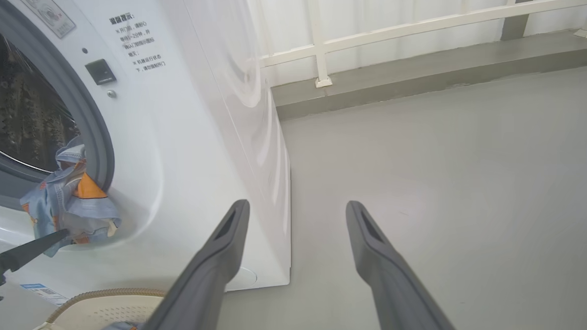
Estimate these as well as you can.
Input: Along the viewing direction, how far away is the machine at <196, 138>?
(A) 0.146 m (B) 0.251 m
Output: B
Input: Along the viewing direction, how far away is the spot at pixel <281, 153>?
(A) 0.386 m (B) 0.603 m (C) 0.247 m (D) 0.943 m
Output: B
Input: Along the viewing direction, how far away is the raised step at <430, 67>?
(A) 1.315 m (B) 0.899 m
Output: B
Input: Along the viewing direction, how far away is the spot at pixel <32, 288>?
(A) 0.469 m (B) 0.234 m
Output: A
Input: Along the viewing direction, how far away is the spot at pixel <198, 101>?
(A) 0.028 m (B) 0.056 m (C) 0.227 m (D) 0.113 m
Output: C
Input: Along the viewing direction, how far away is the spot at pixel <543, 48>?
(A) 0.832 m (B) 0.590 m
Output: A
